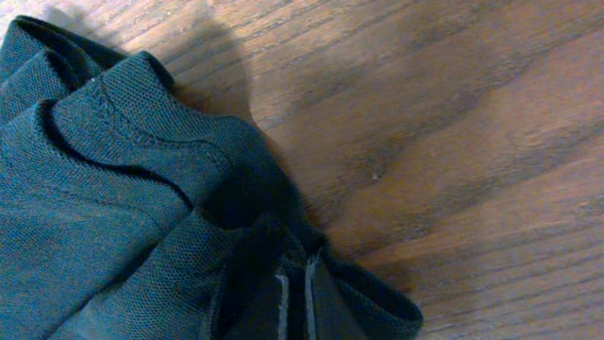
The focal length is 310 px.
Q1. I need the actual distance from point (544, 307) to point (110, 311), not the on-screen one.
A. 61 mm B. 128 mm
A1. B

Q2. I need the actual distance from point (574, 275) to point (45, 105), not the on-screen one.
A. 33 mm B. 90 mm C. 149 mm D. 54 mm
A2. C

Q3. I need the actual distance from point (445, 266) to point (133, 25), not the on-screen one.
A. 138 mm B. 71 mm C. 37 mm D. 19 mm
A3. A

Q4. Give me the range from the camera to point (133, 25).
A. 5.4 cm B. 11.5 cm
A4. B

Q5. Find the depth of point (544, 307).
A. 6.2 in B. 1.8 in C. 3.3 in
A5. C

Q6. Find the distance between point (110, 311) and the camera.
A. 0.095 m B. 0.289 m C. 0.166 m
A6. A

